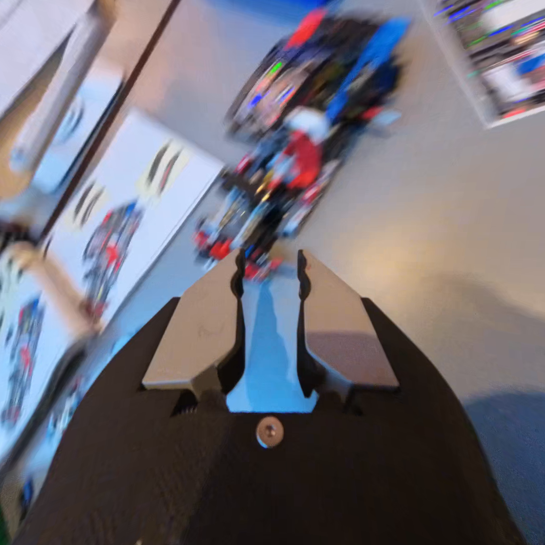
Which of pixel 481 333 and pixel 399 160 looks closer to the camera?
pixel 481 333

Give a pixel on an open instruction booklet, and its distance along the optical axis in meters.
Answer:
(123, 182), 0.308 meters

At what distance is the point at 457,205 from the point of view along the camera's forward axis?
18.0cm

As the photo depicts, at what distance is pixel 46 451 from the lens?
10.49 inches

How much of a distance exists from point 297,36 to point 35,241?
1.468 feet

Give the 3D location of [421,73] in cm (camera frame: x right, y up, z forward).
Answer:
(13.6, 18.1, 20.8)

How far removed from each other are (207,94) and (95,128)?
8.05 inches

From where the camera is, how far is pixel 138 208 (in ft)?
0.952

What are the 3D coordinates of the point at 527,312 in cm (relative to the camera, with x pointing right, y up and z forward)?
(17.3, -2.7, 15.5)

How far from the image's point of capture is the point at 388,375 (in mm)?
65

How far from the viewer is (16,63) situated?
256 mm

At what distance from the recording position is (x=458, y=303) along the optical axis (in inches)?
6.63

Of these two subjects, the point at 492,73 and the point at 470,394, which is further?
the point at 492,73

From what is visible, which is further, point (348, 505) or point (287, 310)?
point (287, 310)

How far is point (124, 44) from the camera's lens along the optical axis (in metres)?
0.376

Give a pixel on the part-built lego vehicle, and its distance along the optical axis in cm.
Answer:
(280,188), 19.3 cm

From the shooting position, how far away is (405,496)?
0.136ft

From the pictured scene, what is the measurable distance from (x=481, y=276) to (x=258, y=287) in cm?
17.5

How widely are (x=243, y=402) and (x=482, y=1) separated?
0.414m
